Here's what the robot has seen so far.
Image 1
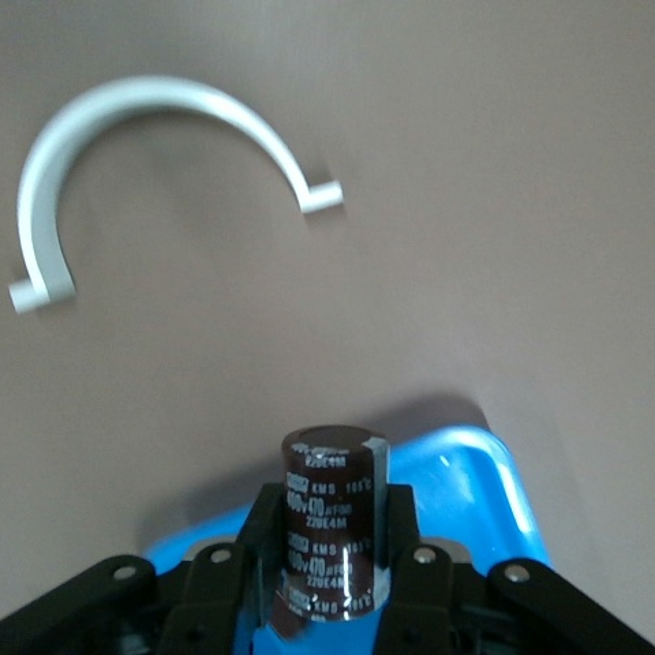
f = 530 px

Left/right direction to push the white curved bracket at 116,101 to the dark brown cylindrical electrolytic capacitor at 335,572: right.
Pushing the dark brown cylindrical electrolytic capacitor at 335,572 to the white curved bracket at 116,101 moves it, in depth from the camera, farther
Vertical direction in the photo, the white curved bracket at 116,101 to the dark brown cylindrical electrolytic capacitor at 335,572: down.
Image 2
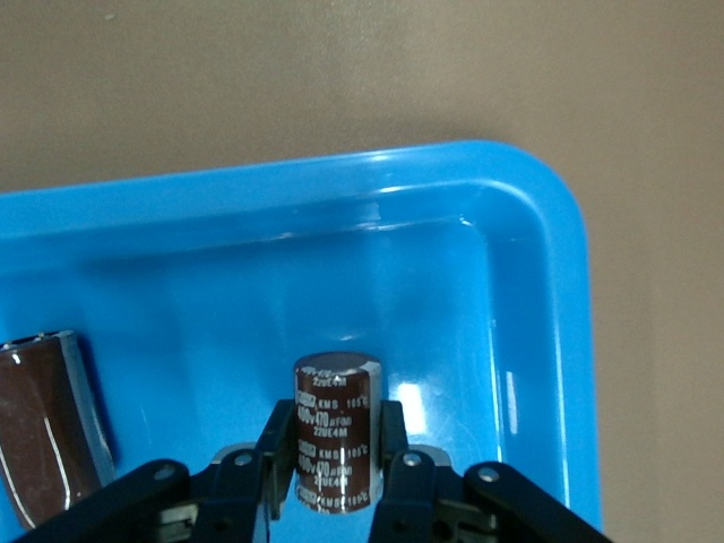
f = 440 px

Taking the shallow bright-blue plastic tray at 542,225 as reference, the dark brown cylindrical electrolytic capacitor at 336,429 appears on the left side in the photo.
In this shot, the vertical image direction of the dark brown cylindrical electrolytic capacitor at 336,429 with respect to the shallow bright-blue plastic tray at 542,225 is down.
